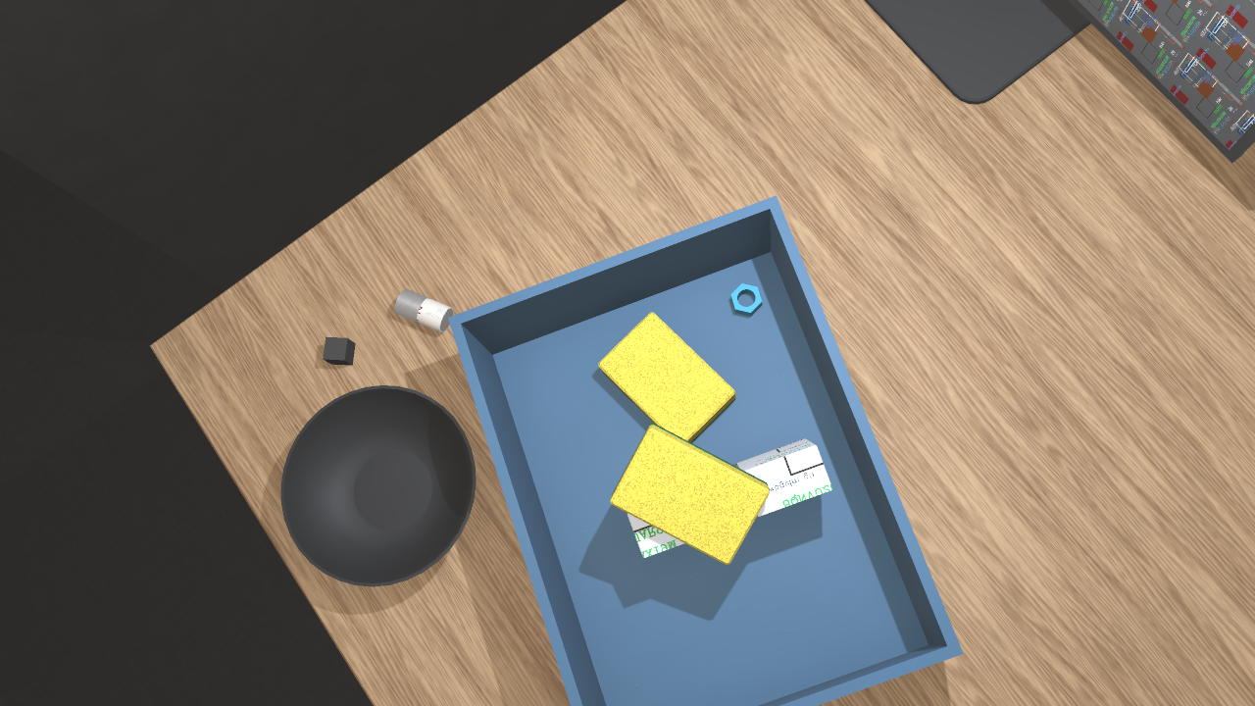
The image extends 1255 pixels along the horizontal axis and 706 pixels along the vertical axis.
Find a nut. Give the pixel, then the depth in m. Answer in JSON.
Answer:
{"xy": [744, 290], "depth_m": 1.102}

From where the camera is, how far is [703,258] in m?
1.069

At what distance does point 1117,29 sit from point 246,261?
1.172m

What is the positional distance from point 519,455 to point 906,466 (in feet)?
1.141

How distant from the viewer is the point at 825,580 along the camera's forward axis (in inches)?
41.02

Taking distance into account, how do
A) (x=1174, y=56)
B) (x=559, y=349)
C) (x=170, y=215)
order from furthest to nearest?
(x=170, y=215) > (x=559, y=349) > (x=1174, y=56)

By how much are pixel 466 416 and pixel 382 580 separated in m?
0.172

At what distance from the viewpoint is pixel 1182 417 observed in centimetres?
103.9

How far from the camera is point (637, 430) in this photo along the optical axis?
1.094 metres

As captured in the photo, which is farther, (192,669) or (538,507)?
(192,669)

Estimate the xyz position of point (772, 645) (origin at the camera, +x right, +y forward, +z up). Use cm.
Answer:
(12.6, 103.5, -25.6)

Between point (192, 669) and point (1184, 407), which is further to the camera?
point (192, 669)

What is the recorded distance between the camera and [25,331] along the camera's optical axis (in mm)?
2247

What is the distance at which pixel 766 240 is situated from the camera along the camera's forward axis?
3.550 feet

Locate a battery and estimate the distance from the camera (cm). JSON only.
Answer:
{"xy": [424, 310], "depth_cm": 112.3}

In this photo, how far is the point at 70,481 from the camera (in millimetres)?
2165

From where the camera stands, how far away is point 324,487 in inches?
43.57

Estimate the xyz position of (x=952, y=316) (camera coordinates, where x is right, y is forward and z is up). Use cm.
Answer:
(29.8, 108.5, 3.4)

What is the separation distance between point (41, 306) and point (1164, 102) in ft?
6.530
